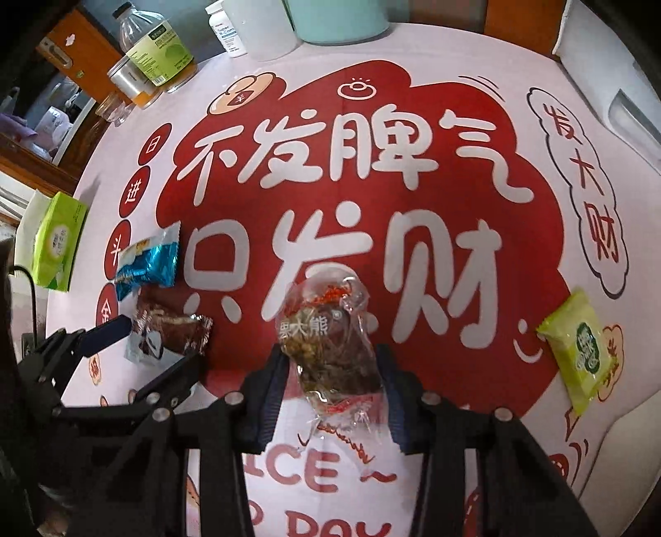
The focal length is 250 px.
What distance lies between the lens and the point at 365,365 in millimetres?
106

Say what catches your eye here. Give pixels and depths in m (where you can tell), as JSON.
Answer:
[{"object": "printed tablecloth", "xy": [434, 124], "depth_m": 0.142}, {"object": "green tissue pack", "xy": [58, 240]}, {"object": "clear nut-cluster pack", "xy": [331, 343]}, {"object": "green sachet", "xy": [578, 347]}]

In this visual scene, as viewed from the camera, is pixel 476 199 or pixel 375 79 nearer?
pixel 476 199

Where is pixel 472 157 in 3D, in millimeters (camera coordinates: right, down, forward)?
(93, -84, 133)

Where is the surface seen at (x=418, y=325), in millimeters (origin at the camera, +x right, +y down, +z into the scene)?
(44, 21, 123)

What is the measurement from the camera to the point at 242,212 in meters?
0.155

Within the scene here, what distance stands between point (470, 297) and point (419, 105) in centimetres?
14.5

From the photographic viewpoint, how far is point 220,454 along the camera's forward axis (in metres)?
0.051

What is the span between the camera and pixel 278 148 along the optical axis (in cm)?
16.1

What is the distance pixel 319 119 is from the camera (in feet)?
0.525

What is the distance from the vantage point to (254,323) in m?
0.139

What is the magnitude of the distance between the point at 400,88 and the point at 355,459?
263mm

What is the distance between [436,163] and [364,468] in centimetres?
18.7

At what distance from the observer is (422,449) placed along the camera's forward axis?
62mm

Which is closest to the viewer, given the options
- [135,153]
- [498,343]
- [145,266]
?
[498,343]

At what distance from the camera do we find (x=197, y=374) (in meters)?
0.128

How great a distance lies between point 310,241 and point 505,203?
0.406ft

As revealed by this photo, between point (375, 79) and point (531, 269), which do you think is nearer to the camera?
point (531, 269)
